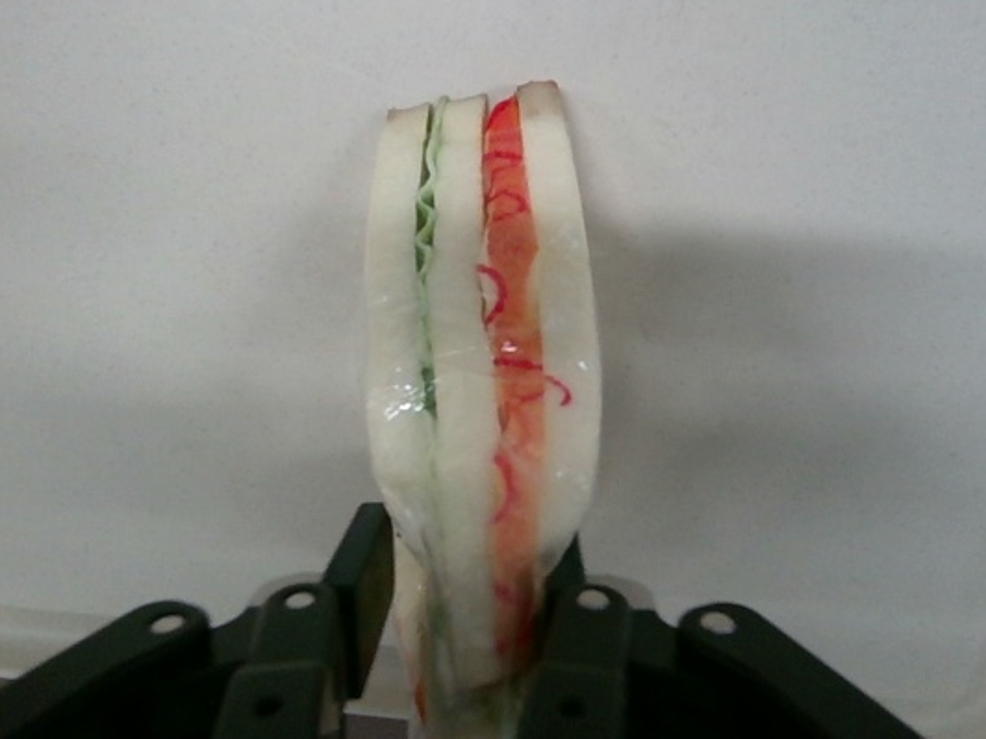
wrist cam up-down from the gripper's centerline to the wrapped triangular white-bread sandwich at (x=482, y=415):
Up by 4 cm.
